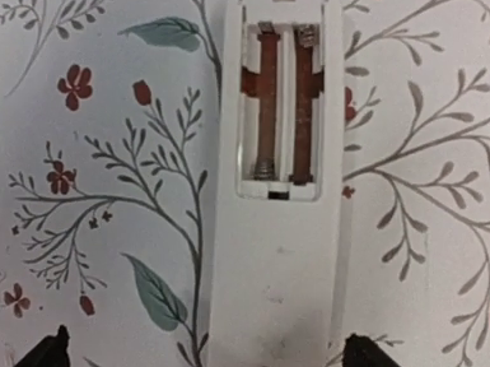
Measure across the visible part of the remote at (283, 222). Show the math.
Real size ≈ 3.4 cm
Edge pixels: (215, 219), (337, 226)
Size in pixels = √((337 - 215)² + (226 - 219)²) = 122 px
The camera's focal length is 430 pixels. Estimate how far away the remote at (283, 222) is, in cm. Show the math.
Distance = focal length · real size / size in pixels = 430 · 3.4 / 122 = 12.0 cm
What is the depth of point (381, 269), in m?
0.13
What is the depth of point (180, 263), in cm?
14.5
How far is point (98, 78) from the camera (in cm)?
16.0
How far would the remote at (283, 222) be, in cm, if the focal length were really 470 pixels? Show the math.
Distance = focal length · real size / size in pixels = 470 · 3.4 / 122 = 13.1 cm
